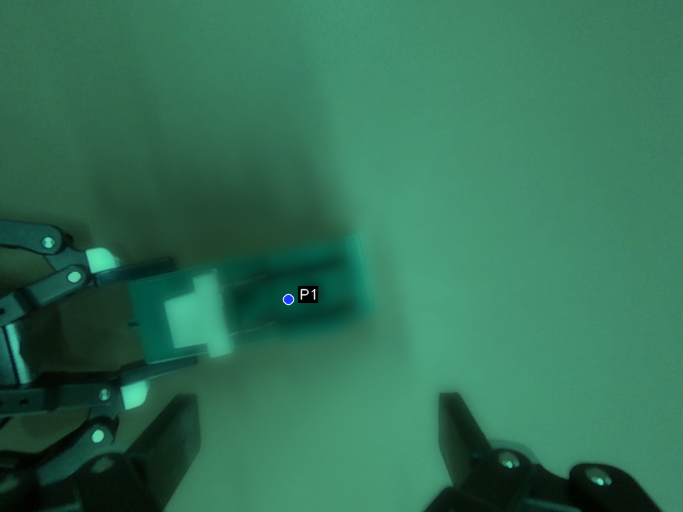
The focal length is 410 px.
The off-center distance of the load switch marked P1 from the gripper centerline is 15 millimeters to the left.
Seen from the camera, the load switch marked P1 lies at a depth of 191 millimeters.
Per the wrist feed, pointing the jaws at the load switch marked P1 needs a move up.
